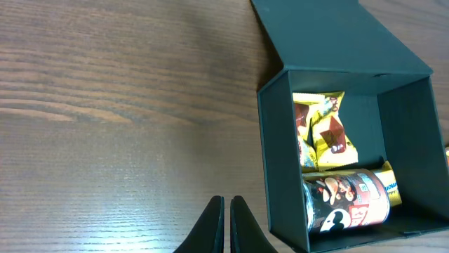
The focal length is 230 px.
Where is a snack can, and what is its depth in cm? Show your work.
Position in the image: (346, 196)
Edge pixels: (344, 170), (349, 227)
Size in pixels = sqrt((349 - 344)**2 + (227 - 170)**2) = 57 px
Actual size ~ 6.0 cm
Depth = focal length * actual size / size in pixels = 230 * 6.0 / 57 = 24.2 cm
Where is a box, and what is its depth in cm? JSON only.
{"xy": [342, 53], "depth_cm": 26.8}
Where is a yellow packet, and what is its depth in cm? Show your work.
Position in the image: (384, 173)
Edge pixels: (381, 168), (400, 203)
Size in pixels = sqrt((400 - 381)**2 + (203 - 168)**2) = 40 px
Actual size ~ 5.5 cm
Depth = focal length * actual size / size in pixels = 230 * 5.5 / 40 = 31.6 cm
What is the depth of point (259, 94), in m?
0.304
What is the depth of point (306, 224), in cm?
21.2
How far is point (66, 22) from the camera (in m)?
0.270
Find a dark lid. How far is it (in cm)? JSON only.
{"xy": [330, 37], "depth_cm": 28.6}
